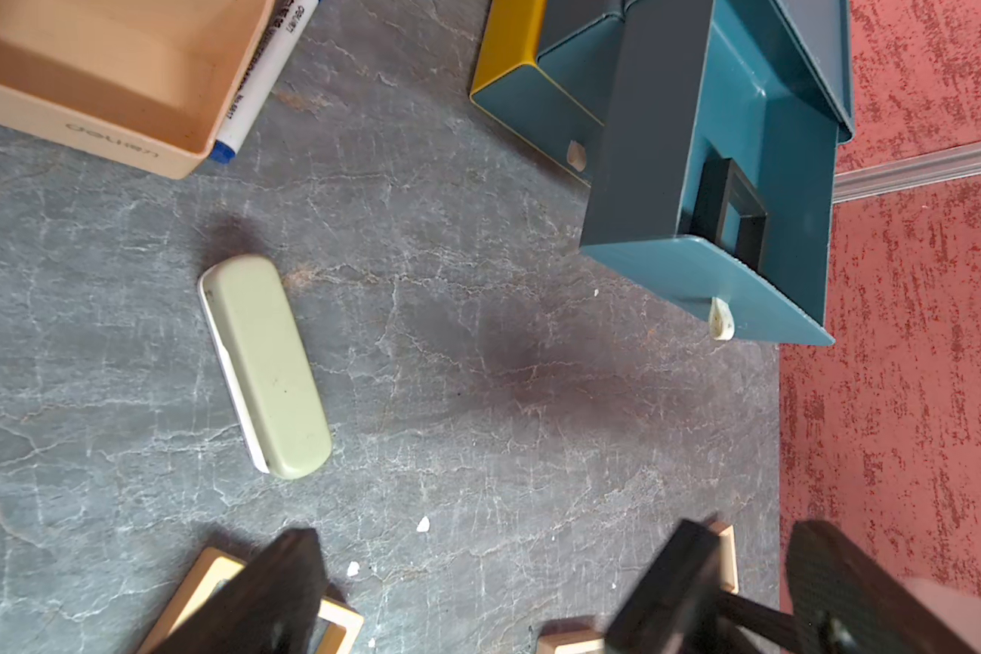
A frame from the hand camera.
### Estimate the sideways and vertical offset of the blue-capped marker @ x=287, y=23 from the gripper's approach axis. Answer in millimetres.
left 155, up 69

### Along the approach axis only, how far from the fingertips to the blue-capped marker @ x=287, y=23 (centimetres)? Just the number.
25.8

